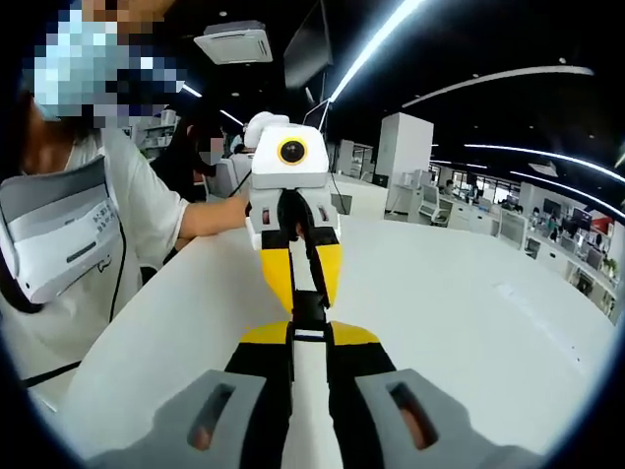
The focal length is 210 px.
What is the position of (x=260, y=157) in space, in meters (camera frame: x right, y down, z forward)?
(-0.050, -0.074, 0.185)

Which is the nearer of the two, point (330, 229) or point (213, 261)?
point (330, 229)

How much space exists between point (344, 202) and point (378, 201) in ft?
1.188

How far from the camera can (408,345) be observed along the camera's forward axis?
173 millimetres

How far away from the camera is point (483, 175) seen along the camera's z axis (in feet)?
13.168

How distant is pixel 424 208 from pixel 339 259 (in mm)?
3595

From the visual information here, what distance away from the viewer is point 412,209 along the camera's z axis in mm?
3644

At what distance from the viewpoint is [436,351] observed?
0.161 m

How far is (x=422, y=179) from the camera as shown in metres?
3.625

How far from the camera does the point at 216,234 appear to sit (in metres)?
0.392

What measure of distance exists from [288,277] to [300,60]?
1.026 meters

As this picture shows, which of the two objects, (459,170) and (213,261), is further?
(459,170)

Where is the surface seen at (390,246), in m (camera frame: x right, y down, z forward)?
(0.174, 0.028, 0.443)

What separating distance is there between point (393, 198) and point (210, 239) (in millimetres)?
4641

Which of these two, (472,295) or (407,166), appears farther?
(407,166)

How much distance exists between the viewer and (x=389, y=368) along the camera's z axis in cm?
6.1

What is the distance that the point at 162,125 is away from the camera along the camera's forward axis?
364.9 cm

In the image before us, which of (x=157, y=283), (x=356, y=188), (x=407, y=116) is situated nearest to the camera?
(x=157, y=283)

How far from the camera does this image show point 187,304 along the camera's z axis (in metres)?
0.190

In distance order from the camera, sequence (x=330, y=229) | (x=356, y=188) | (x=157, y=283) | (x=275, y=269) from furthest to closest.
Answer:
(x=356, y=188), (x=157, y=283), (x=330, y=229), (x=275, y=269)

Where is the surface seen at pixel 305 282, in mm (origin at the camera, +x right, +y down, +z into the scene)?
(-9, 65, 275)

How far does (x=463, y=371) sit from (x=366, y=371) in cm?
16.7

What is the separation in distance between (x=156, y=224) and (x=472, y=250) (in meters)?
0.790
